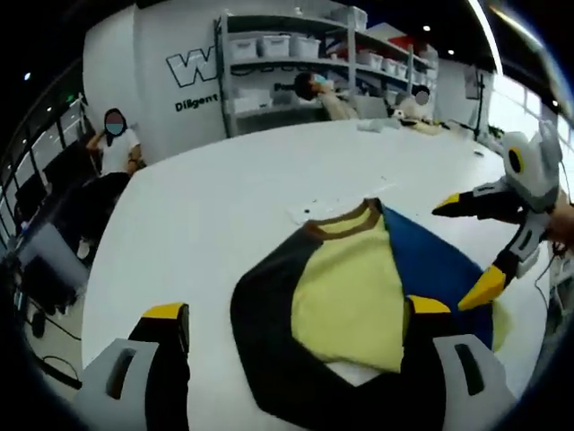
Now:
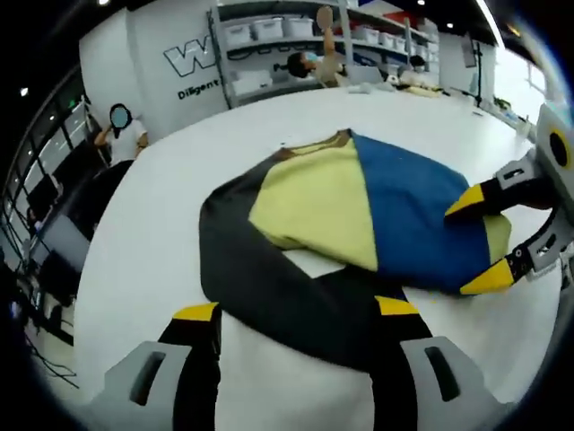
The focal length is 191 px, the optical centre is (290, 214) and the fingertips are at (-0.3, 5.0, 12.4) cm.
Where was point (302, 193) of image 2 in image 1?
[342, 295]
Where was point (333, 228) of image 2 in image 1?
[372, 338]
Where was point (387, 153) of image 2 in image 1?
[416, 239]
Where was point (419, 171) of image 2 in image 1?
[445, 265]
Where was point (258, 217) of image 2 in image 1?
[300, 326]
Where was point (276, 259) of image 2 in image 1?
[321, 373]
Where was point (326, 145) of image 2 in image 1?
[357, 224]
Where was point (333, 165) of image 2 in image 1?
[367, 255]
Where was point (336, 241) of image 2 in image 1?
[376, 352]
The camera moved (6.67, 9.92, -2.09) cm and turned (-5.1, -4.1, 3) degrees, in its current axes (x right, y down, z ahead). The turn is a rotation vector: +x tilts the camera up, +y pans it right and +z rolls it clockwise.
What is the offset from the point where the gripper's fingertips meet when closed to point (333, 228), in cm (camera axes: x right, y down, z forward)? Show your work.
In image 1: (372, 338)
Lens distortion: too large to triangulate
Depth ≈ 18.4 cm
Right of the camera = (x - centre x) · depth / focal length = (333 - 290) · 18.4 / 191 = 4.1 cm
Down from the camera = (y - centre y) · depth / focal length = (228 - 214) · 18.4 / 191 = 1.3 cm
From the fingertips = (right, down, depth) - fingertips = (4.1, 1.3, 18.4) - (-0.3, 5.0, 12.4) = (4.4, -3.7, 6.0) cm
Between the fingers? no
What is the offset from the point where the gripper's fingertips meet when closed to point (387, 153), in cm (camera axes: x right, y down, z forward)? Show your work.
In image 1: (416, 239)
Lens distortion: too large to triangulate
Depth ≈ 25.2 cm
Right of the camera ≈ 14.7 cm
Down from the camera ≈ -9.2 cm
From the fingertips = (right, down, depth) - fingertips = (14.7, -9.2, 25.2) - (-0.3, 5.0, 12.4) = (15.0, -14.2, 12.8) cm
Between the fingers? no
